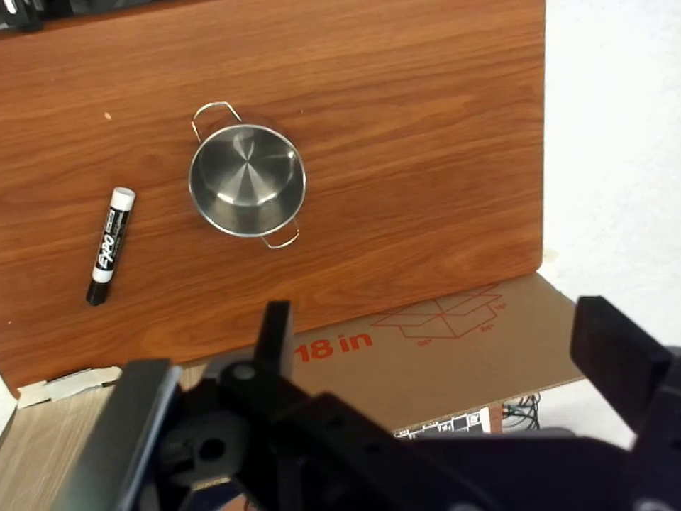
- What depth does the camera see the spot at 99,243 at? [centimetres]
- 48.2 cm
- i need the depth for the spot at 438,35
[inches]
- 18.2 in
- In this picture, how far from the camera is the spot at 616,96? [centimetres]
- 114.7 cm
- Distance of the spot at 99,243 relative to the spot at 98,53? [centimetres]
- 16.5 cm
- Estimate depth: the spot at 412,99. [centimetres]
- 48.2 cm
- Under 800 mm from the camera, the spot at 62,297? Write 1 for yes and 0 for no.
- 1
